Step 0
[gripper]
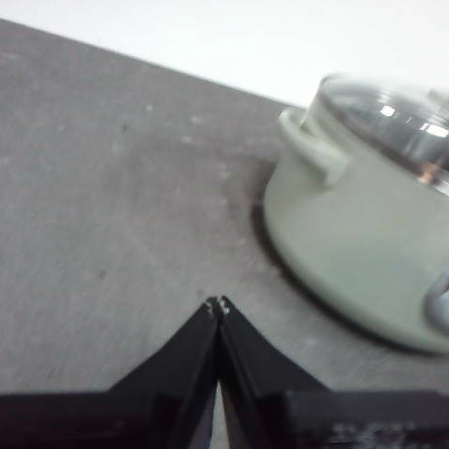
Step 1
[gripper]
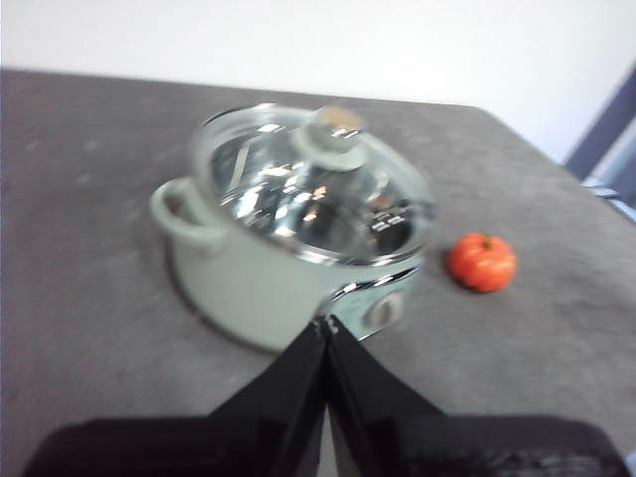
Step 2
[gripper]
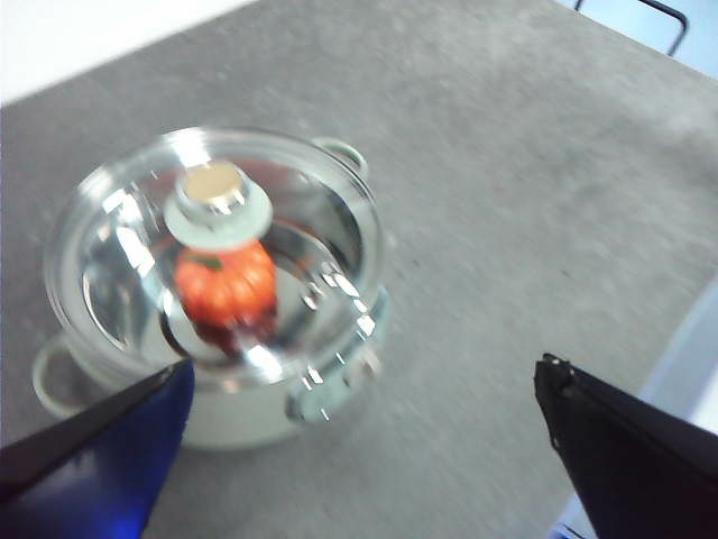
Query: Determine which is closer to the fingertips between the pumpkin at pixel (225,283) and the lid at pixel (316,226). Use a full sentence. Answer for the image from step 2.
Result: Comparing distances from the fingertips to the pumpkin at pixel (225,283) and to the lid at pixel (316,226), the shorter one belongs to the pumpkin.
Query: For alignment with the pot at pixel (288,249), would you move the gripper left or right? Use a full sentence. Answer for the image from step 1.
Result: The lateral correction needed for the pot at pixel (288,249) is to the left.
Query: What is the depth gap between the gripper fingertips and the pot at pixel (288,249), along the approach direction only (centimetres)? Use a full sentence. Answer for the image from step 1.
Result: The approach depth from the fingertips to the pot at pixel (288,249) is about 19.8 cm.
